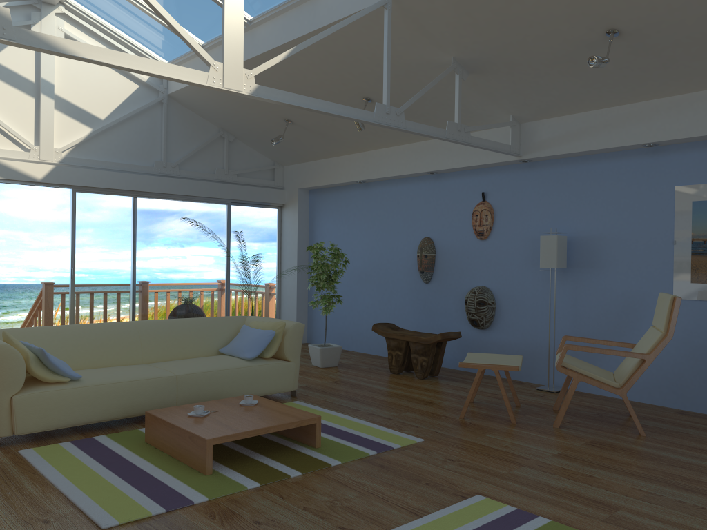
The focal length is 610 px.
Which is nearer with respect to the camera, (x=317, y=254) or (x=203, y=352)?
(x=203, y=352)

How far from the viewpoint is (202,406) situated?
3815mm

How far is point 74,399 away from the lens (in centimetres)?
401

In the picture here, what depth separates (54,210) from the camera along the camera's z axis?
12.8 m

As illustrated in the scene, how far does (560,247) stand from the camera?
5.65 metres

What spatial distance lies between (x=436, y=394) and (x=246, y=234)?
414 centimetres

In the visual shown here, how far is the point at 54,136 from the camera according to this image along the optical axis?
687 centimetres

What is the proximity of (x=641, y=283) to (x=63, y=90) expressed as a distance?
20.9 ft

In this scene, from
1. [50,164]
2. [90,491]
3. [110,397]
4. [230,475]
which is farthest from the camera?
[50,164]

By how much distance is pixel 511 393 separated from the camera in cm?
509

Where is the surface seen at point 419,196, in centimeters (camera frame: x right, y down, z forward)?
(78, -81, 721)

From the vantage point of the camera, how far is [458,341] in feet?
22.2

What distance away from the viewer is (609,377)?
15.4ft

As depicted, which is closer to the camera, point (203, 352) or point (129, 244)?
point (203, 352)

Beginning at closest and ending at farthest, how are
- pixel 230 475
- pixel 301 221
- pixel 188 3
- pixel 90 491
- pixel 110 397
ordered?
pixel 90 491 < pixel 230 475 < pixel 110 397 < pixel 188 3 < pixel 301 221

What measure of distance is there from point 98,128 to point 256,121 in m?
1.86

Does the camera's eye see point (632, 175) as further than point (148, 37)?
No

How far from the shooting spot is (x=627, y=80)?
4.90 meters

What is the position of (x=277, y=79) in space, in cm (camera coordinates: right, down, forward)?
(-81, -198, 653)

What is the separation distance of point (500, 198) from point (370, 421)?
9.70 ft

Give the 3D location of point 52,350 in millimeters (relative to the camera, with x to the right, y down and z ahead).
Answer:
(-2236, 633, 4542)

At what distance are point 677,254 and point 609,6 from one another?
6.91 feet

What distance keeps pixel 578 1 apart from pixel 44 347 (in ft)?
15.0
